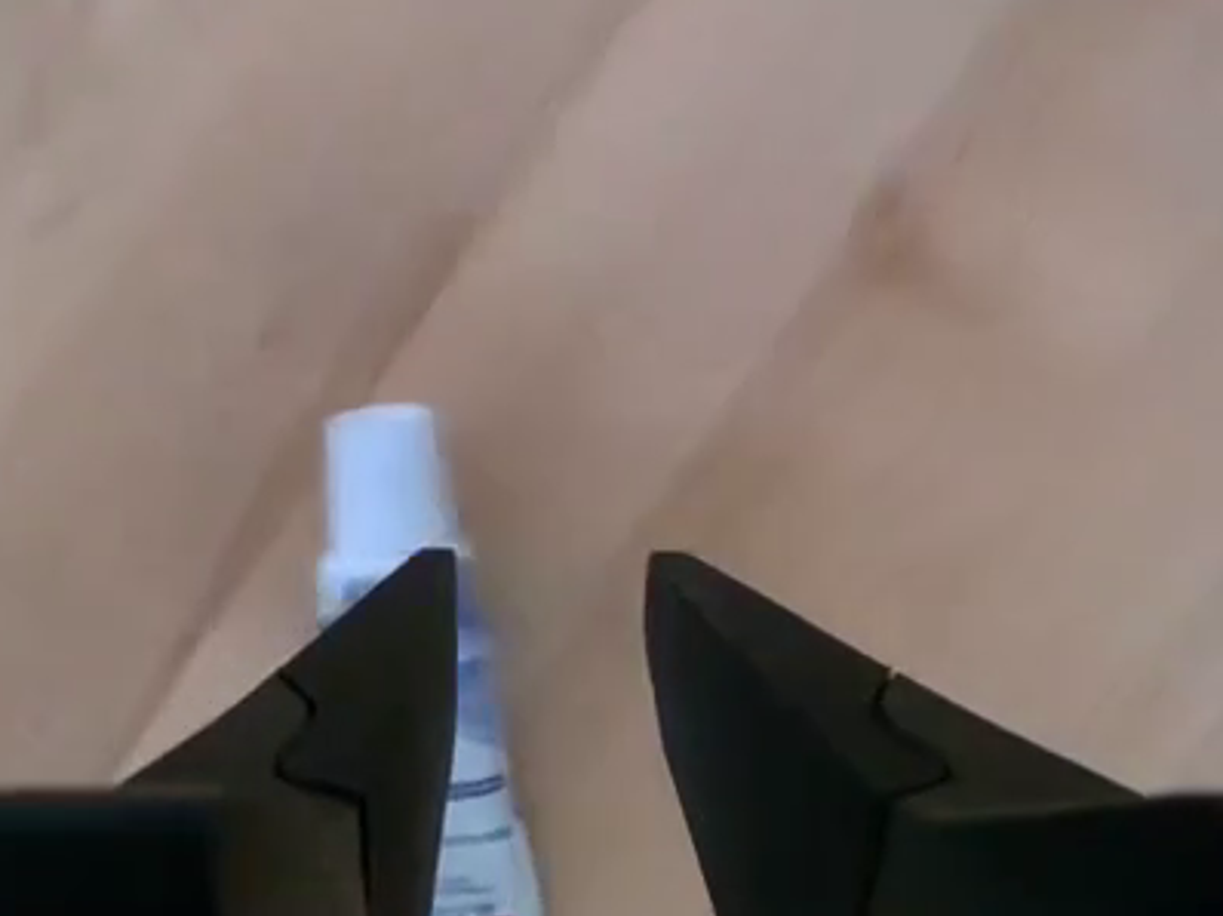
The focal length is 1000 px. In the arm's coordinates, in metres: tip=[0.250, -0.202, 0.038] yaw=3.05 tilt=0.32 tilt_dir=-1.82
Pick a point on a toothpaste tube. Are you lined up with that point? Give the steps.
Toothpaste tube: pixel (391, 517)
Going straight down, the gripper lands at: (516, 542)
Error right in the picture ≈ -0.020 m
Error up in the picture ≈ 0.005 m
Picture right, in the arm's axes = (cos(yaw), sin(yaw)) = (cos(3.05), sin(3.05)) = (-0.996, 0.091)
Picture up, in the arm's axes = (-sin(yaw), cos(yaw)) = (-0.091, -0.996)
Move = error right × picture right + error up × picture up = -0.020 × (-0.996, 0.091) + 0.005 × (-0.091, -0.996) = (0.019, -0.007) m
Goal = tip + move = (0.250, -0.202) + (0.019, -0.007) = (0.269, -0.209) m
Distance to move = √(0.019² + (-0.007)²) = 0.02025 m
Lined up (within 0.02 m)? 0.02025 ≥ 0.02, so no
